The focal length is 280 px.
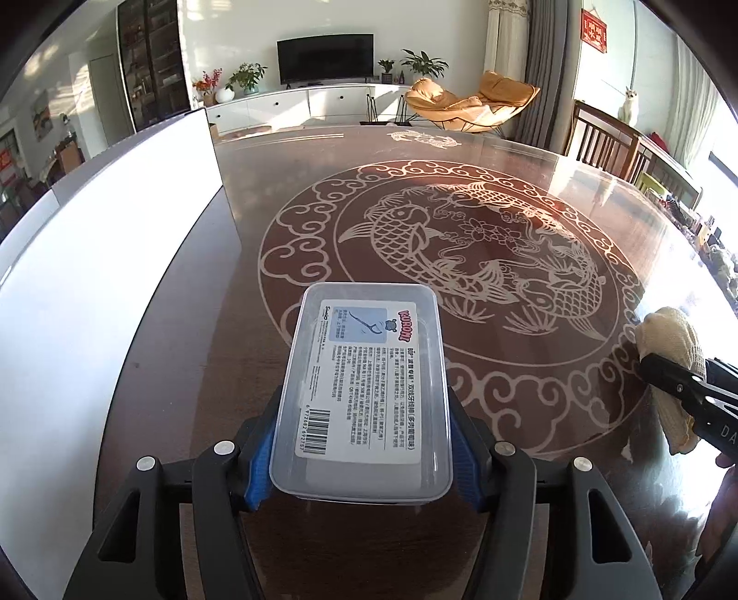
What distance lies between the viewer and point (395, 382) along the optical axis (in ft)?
0.312

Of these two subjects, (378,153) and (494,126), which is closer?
(378,153)

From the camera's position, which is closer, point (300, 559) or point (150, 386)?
point (300, 559)

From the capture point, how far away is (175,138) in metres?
0.173

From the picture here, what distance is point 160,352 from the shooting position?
0.141 m

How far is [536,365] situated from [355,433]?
0.369ft

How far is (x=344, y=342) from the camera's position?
105 mm

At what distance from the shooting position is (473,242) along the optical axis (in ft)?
0.661

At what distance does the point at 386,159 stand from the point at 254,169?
0.162 metres

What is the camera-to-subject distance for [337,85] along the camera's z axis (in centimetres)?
183.4

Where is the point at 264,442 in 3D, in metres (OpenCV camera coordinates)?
(-0.030, 0.038, 0.079)

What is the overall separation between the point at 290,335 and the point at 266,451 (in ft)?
0.258

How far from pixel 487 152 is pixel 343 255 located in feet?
1.122

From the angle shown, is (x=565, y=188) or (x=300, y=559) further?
(x=565, y=188)

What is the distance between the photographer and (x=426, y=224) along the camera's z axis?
21.4 centimetres

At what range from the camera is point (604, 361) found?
0.441ft

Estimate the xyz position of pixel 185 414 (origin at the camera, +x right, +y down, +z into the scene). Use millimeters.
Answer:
(-90, 48, 119)

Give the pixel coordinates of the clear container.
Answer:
[364, 392]
